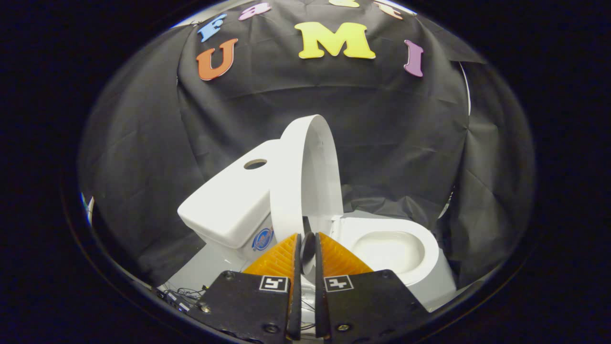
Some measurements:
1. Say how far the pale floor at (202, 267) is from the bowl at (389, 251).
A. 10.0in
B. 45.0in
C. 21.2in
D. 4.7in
B. 45.0in
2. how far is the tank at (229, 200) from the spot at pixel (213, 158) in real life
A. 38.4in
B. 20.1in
A. 38.4in
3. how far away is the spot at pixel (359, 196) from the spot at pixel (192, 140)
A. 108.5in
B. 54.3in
B. 54.3in
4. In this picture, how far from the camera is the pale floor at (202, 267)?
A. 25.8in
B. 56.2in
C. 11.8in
A. 25.8in
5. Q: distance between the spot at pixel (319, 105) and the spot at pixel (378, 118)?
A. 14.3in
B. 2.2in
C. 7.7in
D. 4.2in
A. 14.3in
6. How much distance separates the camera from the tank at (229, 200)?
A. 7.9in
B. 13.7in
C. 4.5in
A. 7.9in
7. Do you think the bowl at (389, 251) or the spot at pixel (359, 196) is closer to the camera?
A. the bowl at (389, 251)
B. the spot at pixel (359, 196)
A. the bowl at (389, 251)
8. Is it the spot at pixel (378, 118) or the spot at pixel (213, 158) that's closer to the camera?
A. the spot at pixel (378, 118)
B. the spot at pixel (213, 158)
A. the spot at pixel (378, 118)
